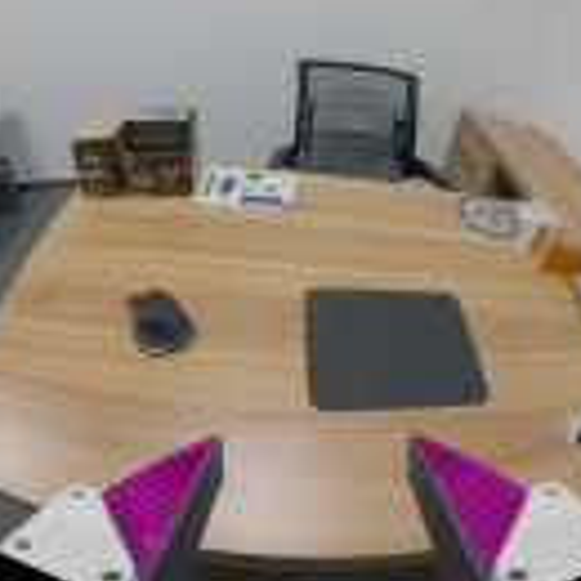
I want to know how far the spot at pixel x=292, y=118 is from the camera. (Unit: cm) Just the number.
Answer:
180.8
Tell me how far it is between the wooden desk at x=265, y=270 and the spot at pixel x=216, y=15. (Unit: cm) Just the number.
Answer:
150.0
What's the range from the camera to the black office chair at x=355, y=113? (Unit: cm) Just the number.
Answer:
111.4
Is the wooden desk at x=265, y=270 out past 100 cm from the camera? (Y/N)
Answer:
N
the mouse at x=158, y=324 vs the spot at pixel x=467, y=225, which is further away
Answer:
spot at pixel x=467, y=225
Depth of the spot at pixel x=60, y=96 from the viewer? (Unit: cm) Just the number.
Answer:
166.5
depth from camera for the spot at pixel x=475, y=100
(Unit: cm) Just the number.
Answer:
164.4
